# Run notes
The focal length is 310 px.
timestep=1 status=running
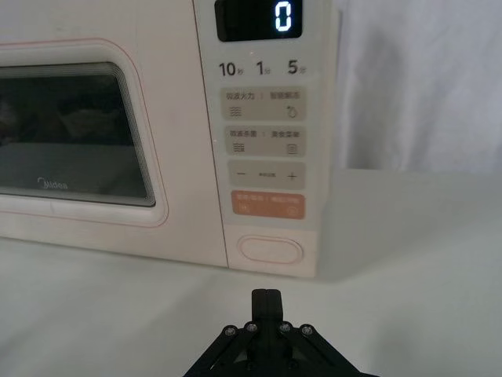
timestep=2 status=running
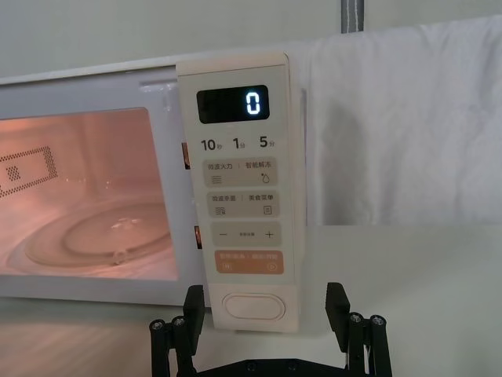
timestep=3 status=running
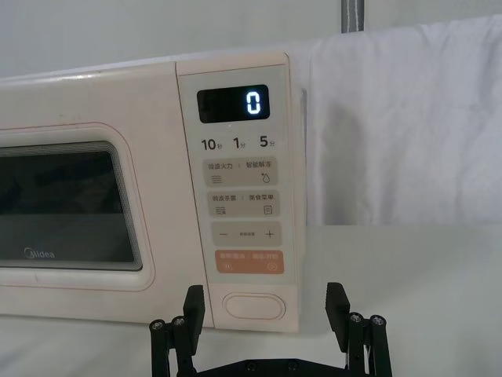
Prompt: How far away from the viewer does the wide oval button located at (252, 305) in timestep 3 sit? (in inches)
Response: That's 10.9 inches.

